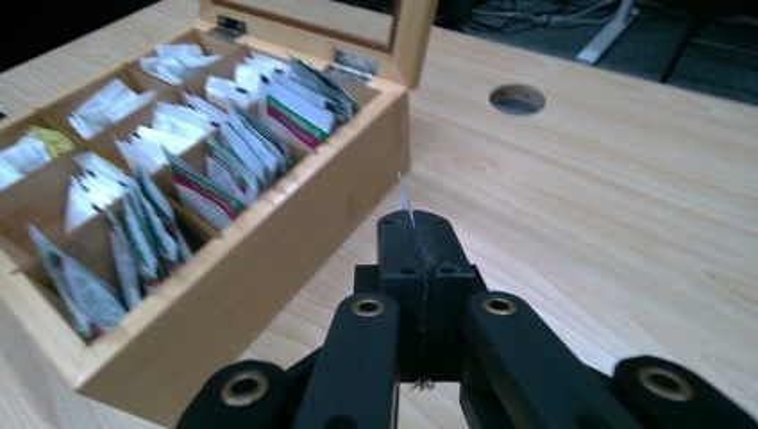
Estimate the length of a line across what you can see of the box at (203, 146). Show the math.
True span: about 25.0 cm
Opposite edges: (31, 337), (316, 23)
Apparent span = sqrt((316 - 31)^2 + (337 - 23)^2) = 424 px
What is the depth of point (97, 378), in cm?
15.2
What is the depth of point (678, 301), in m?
0.225
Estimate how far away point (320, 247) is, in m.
0.248
